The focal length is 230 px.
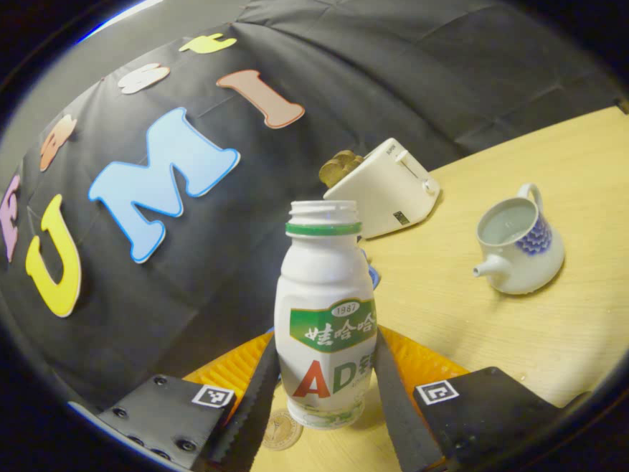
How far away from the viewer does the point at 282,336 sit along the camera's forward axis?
103 millimetres

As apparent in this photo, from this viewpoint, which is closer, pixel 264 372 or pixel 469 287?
pixel 264 372

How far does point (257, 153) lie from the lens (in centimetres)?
53.8

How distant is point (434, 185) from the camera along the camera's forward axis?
393 millimetres

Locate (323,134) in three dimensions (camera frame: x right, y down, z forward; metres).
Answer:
(0.025, -0.336, 0.616)

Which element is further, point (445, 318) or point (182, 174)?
point (182, 174)

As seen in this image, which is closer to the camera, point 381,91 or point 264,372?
point 264,372

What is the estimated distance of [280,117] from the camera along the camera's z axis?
0.57m

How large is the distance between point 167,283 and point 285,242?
30.6cm

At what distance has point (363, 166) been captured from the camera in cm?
39.1

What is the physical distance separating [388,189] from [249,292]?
0.39 m

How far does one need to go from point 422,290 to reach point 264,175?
449 mm

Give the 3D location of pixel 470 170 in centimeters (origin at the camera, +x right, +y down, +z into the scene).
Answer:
(39.8, -19.0, 46.9)

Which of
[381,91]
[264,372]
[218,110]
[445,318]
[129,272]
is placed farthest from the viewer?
[381,91]

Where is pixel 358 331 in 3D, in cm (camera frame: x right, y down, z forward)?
(2.0, 5.0, 9.8)

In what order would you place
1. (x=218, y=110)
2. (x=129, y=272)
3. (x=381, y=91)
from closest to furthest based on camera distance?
(x=129, y=272) → (x=218, y=110) → (x=381, y=91)

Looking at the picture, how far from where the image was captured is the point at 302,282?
97mm

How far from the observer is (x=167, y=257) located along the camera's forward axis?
1.460 feet

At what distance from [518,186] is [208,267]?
653mm

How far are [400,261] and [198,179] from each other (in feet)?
1.59

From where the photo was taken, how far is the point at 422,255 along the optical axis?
0.38 meters

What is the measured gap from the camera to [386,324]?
0.30 metres

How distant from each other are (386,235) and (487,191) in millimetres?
277
